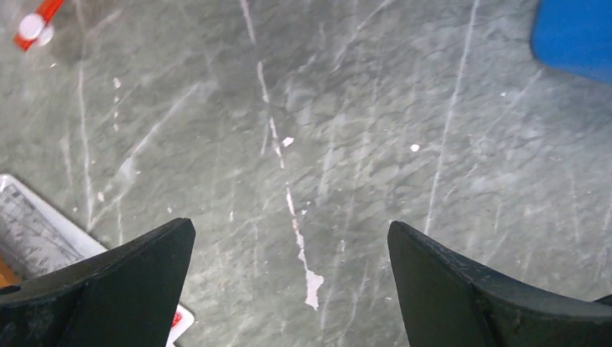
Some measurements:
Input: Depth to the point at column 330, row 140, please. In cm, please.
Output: 29.6cm.
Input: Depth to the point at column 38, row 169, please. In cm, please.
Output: 24.9cm.
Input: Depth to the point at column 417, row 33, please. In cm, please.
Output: 29.9cm.
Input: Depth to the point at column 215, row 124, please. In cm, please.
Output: 27.3cm.
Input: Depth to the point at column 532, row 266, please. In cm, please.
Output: 36.9cm.
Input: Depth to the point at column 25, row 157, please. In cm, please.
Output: 24.6cm.
